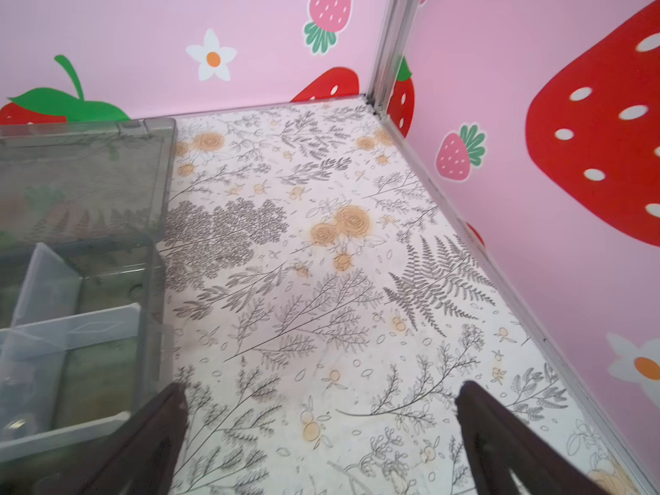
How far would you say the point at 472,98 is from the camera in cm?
35.2

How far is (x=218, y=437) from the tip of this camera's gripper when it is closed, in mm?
162

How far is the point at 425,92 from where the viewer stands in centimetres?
42.3

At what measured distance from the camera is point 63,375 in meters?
0.212

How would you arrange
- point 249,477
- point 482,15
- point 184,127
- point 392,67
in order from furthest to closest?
1. point 392,67
2. point 184,127
3. point 482,15
4. point 249,477

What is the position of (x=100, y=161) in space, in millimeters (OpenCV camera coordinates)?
(-278, -98, 326)

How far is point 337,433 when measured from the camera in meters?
0.221

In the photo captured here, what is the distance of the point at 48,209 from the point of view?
284 mm

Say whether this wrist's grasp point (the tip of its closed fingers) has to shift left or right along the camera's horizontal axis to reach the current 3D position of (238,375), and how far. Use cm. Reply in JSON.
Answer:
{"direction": "left", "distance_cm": 7.3}

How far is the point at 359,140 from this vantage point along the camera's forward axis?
411mm

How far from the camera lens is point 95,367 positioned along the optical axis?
0.218 m

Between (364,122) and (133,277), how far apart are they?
1.201ft

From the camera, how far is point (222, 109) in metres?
0.434

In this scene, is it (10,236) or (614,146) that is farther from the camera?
(10,236)

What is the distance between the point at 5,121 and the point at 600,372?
74.4cm

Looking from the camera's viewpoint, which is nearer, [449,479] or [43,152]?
[449,479]

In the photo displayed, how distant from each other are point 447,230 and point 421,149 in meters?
0.178

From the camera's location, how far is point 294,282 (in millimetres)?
281

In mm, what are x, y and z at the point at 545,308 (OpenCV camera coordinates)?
(249, 66, 330)

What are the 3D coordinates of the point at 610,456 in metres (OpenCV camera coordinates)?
(0.232, 0.161, 0.240)

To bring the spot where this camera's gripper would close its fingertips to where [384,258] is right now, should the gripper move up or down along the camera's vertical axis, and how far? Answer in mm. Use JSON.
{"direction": "up", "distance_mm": 37}

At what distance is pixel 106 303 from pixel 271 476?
0.195m

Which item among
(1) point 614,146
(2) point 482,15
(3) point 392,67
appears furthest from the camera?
(3) point 392,67

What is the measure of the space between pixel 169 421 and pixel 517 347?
305mm

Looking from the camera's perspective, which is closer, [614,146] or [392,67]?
[614,146]

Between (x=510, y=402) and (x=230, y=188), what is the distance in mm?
349

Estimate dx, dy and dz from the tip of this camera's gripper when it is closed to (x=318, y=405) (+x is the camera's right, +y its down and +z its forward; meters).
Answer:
(-0.006, 0.072, 0.133)
